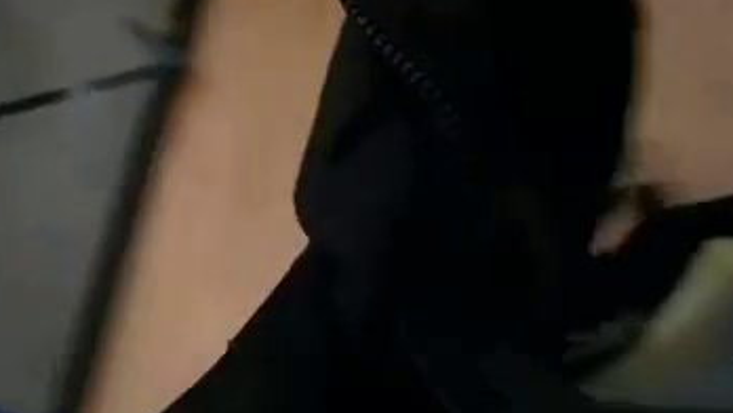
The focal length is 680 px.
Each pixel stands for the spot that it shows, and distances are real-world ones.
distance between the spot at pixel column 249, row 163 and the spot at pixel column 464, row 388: 50.5 cm.
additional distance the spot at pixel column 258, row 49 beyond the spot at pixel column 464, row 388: 55.6 cm.
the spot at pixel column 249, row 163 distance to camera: 55.6 cm.
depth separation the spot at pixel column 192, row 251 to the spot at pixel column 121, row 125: 178.7 cm.
